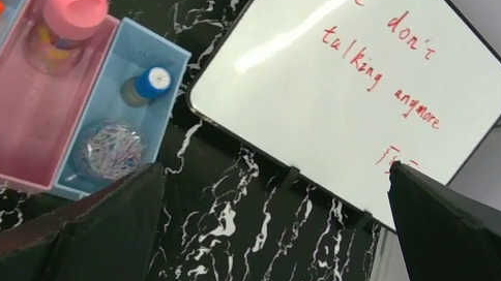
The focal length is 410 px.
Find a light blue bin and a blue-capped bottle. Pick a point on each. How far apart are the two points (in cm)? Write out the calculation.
Light blue bin: at (139, 49), depth: about 42.7 cm
Blue-capped bottle: at (143, 88), depth: about 40.8 cm
Gap across the image: about 4.4 cm
Depth gap = 42.7 - 40.8 = 1.9 cm
Distance = sqrt(gap across the image^2 + depth gap^2) = sqrt(4.4^2 + 1.9^2) = 4.8 cm
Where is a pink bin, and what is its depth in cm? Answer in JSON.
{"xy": [9, 142], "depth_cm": 36.8}
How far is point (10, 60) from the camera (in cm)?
38.2
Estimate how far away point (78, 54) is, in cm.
37.2
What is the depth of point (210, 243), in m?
0.47
